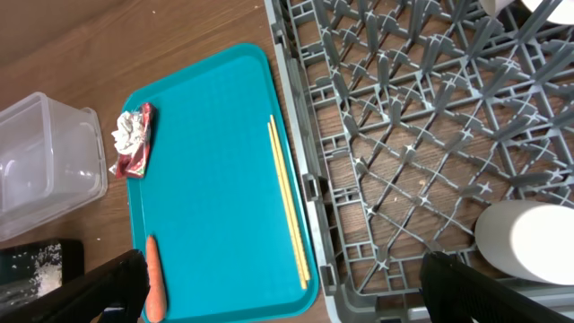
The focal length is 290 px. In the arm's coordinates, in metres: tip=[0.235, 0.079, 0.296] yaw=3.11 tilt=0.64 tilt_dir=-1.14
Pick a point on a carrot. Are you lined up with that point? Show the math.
Carrot: at (156, 303)
Spot straight below the gripper: (358, 218)
Gap right in the image ≈ -0.303 m
Gap up in the image ≈ -0.138 m
Image right, in the arm's axes = (cos(yaw), sin(yaw)) = (cos(3.11), sin(3.11)) = (-1.000, 0.032)
Image up, in the arm's axes = (-sin(yaw), cos(yaw)) = (-0.032, -1.000)
Move = gap right × image right + gap up × image up = -0.303 × (-1.000, 0.032) + (-0.138) × (-0.032, -1.000) = (0.307, 0.128) m
New position = tip + move = (0.235, 0.079) + (0.307, 0.128) = (0.542, 0.207) m
Length of the move = √(0.307² + 0.128²) = 0.333 m
Lined up (within 0.02 m)? 0.333 ≥ 0.02, so no
